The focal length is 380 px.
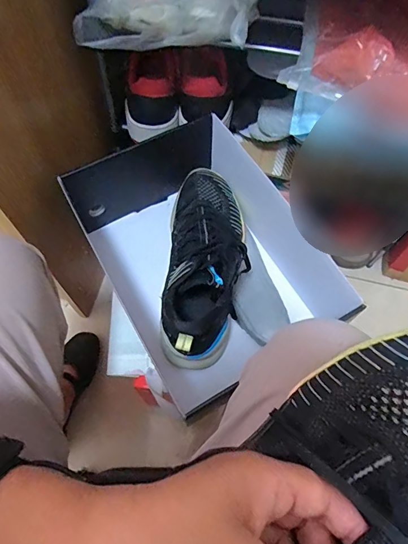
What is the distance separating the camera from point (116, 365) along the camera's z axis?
526 millimetres

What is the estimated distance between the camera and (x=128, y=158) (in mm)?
522

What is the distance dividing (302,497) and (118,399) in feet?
1.977

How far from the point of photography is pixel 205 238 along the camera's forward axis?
49.7cm

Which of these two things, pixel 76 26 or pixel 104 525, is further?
pixel 76 26

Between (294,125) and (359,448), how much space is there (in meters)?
0.394

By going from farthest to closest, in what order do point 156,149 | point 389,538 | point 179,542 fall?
1. point 156,149
2. point 389,538
3. point 179,542

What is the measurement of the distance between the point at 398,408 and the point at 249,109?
1.835 ft

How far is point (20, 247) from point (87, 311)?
1.417ft

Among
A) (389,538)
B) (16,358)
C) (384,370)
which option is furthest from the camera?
(16,358)

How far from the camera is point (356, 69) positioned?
408mm

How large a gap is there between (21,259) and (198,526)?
0.269 meters

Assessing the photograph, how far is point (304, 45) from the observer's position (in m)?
0.448

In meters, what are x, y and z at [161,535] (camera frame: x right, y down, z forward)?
(-0.017, 0.106, 0.153)

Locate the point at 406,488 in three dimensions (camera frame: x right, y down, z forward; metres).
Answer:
(0.095, 0.102, 0.179)

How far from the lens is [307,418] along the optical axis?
223mm

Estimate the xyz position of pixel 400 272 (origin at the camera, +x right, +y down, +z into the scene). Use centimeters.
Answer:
(41.5, 0.2, 80.5)

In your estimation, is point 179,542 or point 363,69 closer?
point 179,542

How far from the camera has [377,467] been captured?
189 millimetres

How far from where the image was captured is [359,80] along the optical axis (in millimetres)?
413

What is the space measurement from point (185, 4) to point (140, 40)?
0.209 feet

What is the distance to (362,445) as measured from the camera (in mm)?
198
